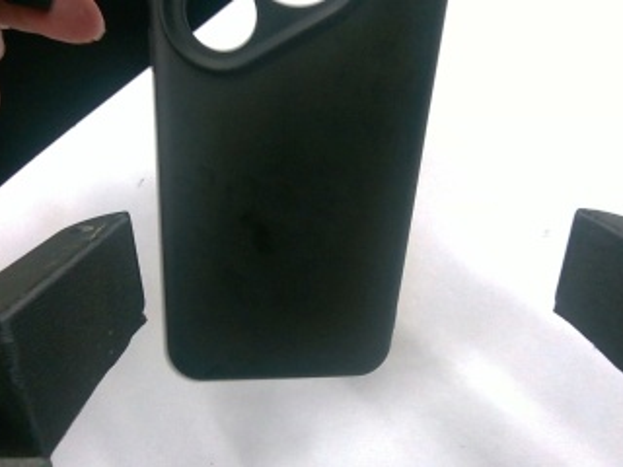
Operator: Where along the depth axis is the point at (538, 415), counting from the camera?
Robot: The depth is 154mm.
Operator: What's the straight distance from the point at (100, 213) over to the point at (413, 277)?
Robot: About 248mm.
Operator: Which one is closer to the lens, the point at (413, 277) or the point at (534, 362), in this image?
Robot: That would be the point at (534, 362).
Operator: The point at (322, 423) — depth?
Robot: Around 181mm.
